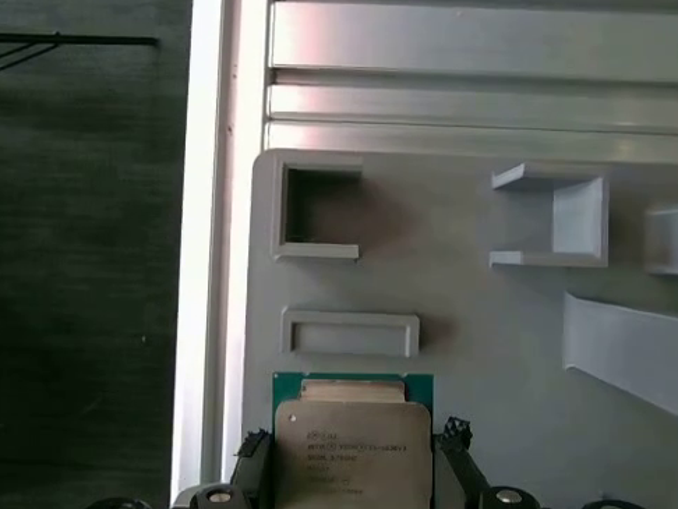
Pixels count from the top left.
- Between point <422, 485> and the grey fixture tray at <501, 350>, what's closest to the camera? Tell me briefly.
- Point <422, 485> is the nearer one.
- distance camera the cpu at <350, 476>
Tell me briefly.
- 15.6 cm, roughly.
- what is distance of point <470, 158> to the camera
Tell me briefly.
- Roughly 24.9 cm.
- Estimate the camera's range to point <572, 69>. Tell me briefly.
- It's about 25.5 cm away.
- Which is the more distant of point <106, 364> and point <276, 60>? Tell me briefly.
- My answer is point <106, 364>.
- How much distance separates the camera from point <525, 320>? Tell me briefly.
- About 25.0 cm from the camera.
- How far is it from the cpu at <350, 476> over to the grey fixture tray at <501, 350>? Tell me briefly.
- I'd say 11.8 cm.
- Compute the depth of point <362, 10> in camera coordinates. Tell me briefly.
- I'd estimate 25.4 cm.
